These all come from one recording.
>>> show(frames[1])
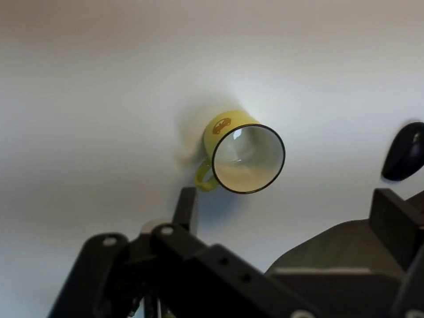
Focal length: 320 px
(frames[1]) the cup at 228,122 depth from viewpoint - 15.9 inches
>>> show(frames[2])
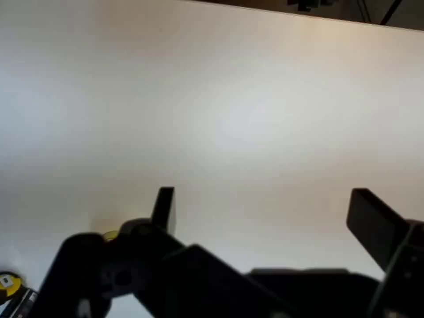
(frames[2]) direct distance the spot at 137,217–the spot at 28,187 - 9.1 inches
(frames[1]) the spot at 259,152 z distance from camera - 18.3 inches
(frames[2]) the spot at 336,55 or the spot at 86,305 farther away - the spot at 336,55
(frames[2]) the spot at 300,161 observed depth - 25.0 inches
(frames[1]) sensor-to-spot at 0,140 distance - 16.0 inches
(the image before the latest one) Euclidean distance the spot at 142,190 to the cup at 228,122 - 6.6 inches
